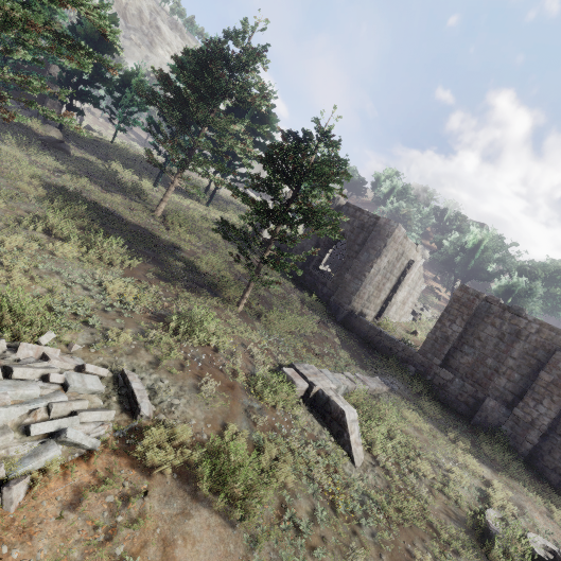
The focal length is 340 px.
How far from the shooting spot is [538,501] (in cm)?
1131

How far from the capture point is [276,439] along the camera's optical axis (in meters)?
7.94

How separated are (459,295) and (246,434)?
14.5 m

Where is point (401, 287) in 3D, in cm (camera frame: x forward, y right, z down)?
(2447, 888, 61)

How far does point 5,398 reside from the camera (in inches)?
202

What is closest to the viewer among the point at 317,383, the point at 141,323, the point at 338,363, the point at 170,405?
the point at 170,405

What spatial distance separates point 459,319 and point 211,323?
13187 millimetres

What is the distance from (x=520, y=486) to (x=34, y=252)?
58.2 ft

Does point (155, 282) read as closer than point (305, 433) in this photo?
No

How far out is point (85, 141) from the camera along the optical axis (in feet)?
104

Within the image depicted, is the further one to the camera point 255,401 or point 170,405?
point 255,401

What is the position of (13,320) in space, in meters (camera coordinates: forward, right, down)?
(6.76, -5.15, 0.81)

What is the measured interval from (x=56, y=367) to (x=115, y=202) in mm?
14060

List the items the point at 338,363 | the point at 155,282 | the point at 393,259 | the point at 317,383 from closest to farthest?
the point at 317,383
the point at 155,282
the point at 338,363
the point at 393,259

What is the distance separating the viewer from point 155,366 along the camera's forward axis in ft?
26.3

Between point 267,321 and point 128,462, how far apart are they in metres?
8.86

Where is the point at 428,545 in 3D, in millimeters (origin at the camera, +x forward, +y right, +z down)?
(7552, 3568, 6369)

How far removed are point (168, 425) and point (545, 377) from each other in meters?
15.7

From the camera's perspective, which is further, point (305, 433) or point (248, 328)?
point (248, 328)

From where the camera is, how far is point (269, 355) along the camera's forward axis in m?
11.7

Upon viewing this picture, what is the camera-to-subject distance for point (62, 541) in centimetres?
427

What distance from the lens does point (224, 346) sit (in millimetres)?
10284

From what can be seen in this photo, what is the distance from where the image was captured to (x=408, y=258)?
23.9 m
